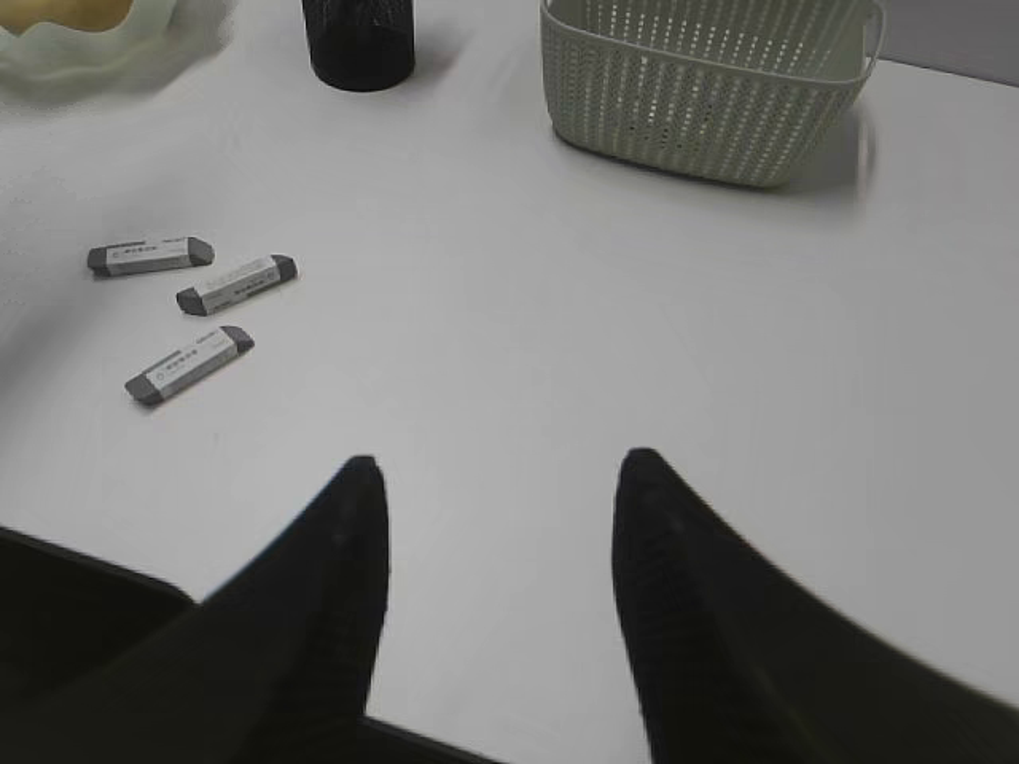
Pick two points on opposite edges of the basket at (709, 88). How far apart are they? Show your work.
Real size ≈ 18.6 cm
Edges: (546, 93), (857, 93)
Size in pixels = 857 - 546 = 311 px
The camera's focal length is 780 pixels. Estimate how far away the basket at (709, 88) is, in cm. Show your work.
Depth = focal length · real size / size in pixels = 780 · 18.6 / 311 = 46.6 cm
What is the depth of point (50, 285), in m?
0.43
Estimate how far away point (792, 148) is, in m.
0.49
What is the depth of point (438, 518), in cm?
36.2
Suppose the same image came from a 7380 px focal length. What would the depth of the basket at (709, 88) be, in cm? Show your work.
Depth = focal length · real size / size in pixels = 7380 · 18.6 / 311 = 441.4 cm
